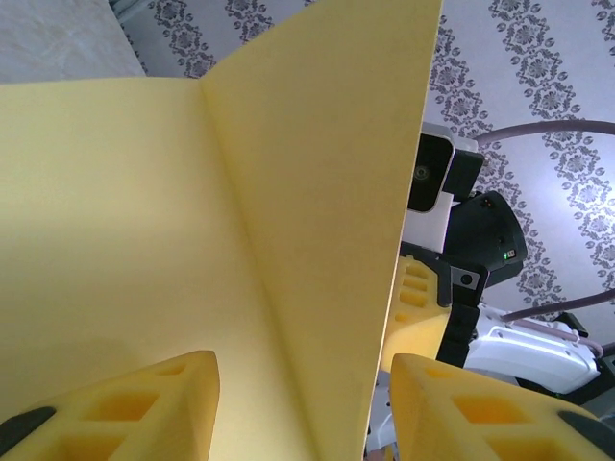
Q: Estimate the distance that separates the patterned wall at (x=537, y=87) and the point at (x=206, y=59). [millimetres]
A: 606
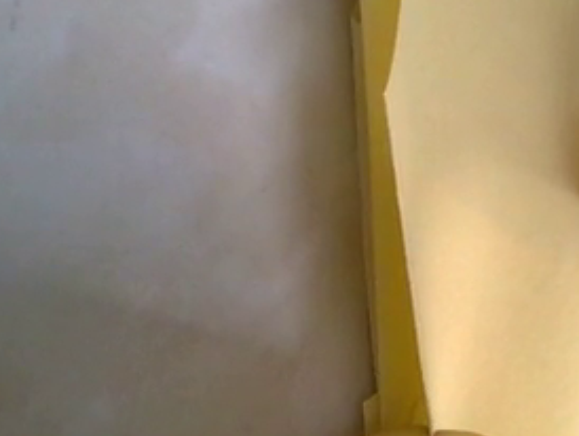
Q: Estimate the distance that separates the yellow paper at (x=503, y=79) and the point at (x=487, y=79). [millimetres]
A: 3
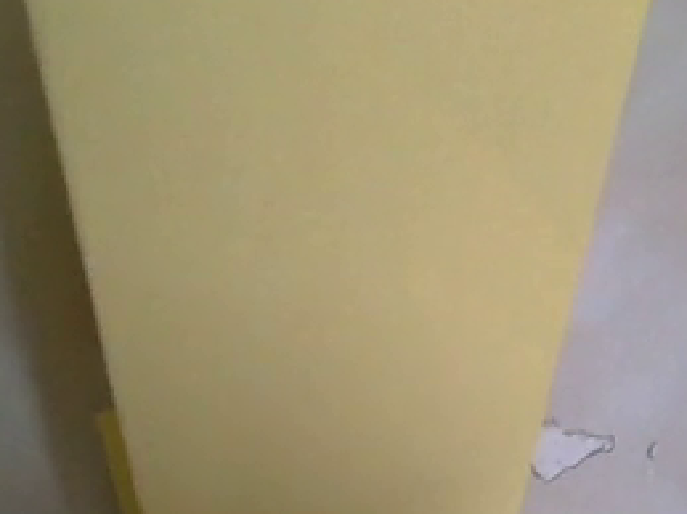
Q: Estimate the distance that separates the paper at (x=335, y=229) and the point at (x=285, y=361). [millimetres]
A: 9
